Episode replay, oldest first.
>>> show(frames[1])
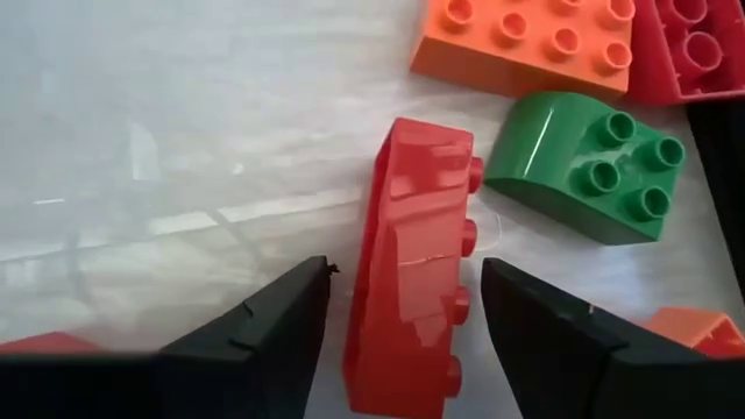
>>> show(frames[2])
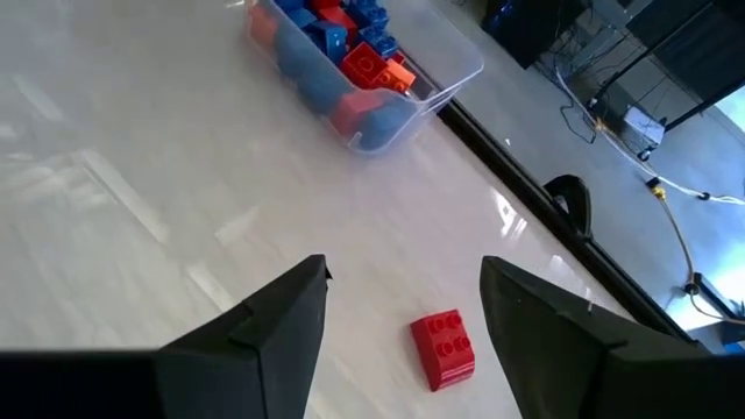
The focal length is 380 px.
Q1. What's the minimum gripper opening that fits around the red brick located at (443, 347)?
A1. 1.5 in

